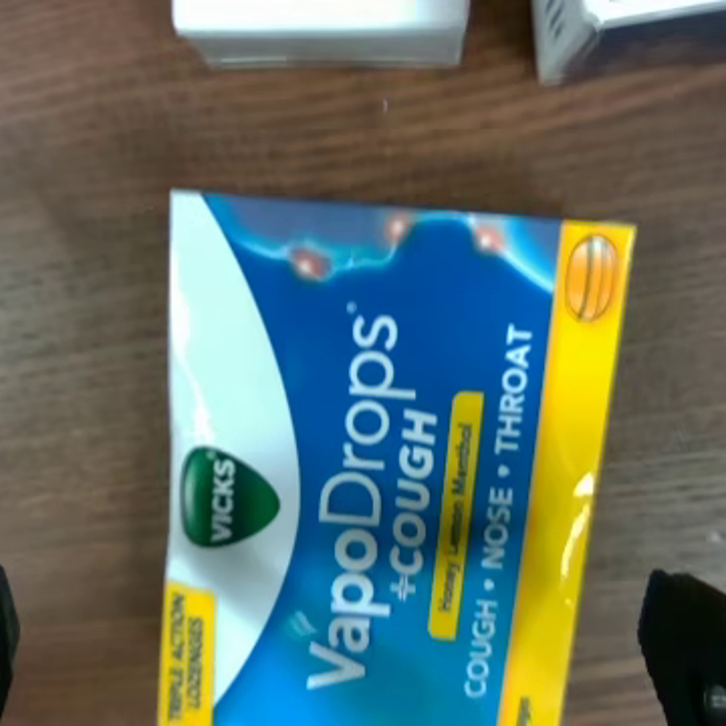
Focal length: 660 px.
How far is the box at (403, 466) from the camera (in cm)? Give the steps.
True size: about 7.6 cm
Edges: (172, 458), (598, 474)
Size in pixels = sqrt((598 - 172)^2 + (474 - 458)^2) = 426 px
Distance from the camera = focal length * true size / size in pixels = 660 * 7.6 / 426 = 11.8 cm
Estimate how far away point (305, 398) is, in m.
0.115
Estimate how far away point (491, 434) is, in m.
0.113
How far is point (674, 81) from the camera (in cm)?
13.1
